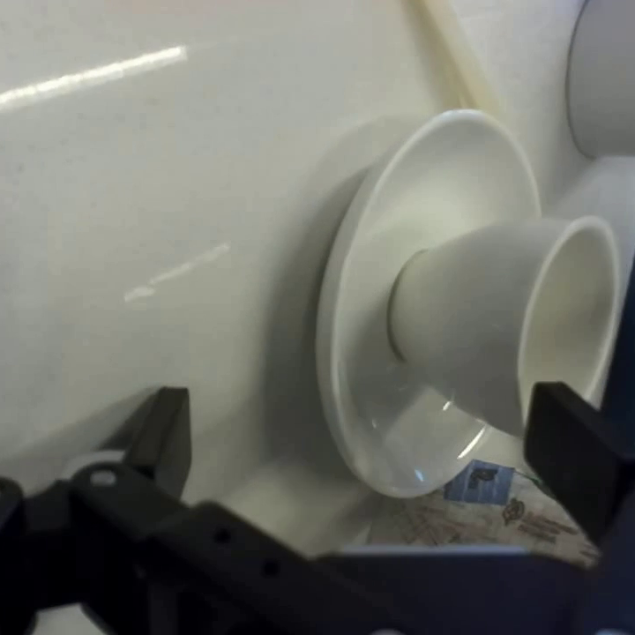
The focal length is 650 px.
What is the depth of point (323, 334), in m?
0.177
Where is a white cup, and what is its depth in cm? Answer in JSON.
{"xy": [503, 311], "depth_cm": 16.6}
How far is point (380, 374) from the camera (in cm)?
20.7
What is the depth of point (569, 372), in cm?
20.6
